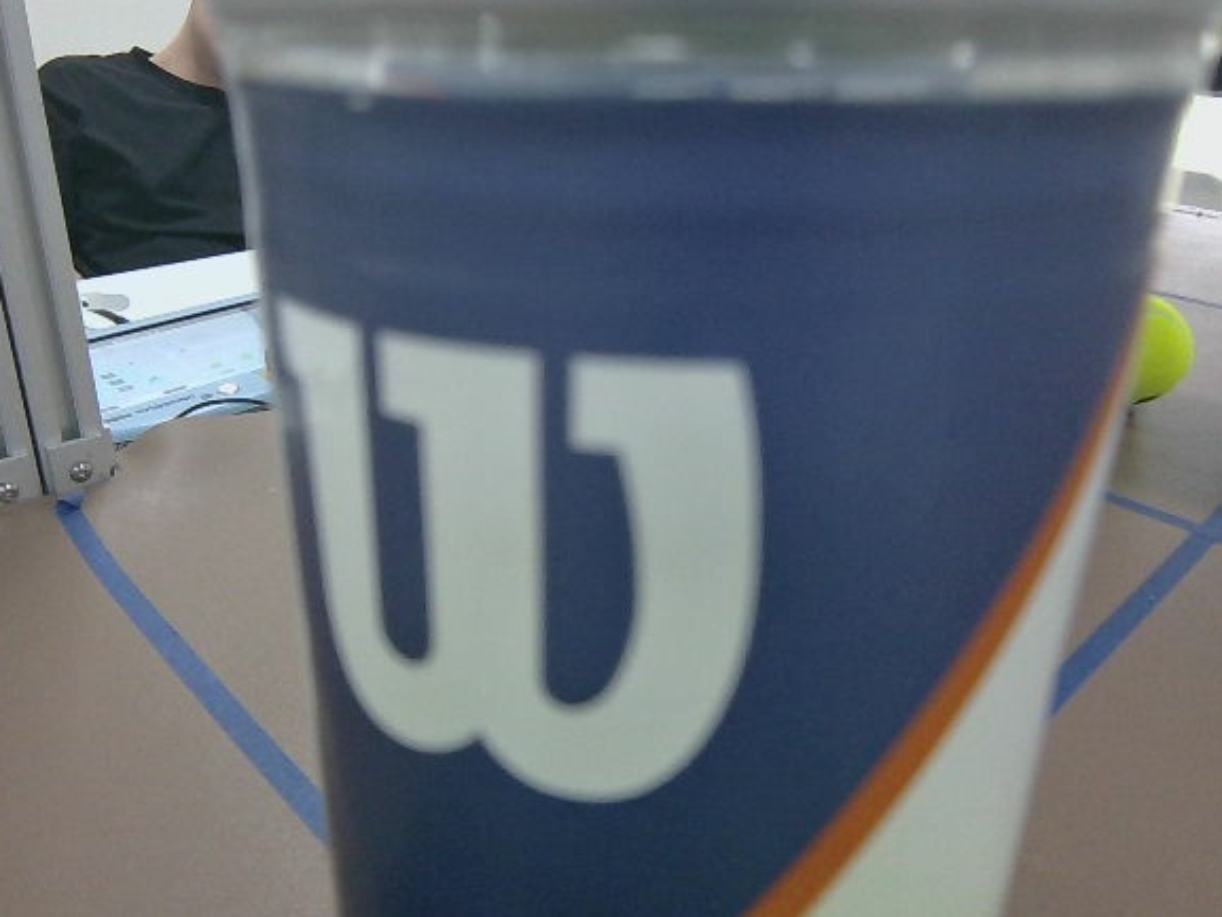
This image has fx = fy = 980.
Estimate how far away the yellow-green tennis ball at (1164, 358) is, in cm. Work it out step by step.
Actual span ≈ 5.2 cm
Endpoints: (1158, 396), (1174, 307)
Span in pixels = √((1174 - 1158)² + (396 - 307)²) = 90 px
Distance = focal length · actual span / span in pixels = 980 · 5.2 / 90 = 56.6 cm
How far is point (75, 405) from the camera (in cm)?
45.5
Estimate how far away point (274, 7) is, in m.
0.17
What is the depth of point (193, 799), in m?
0.30
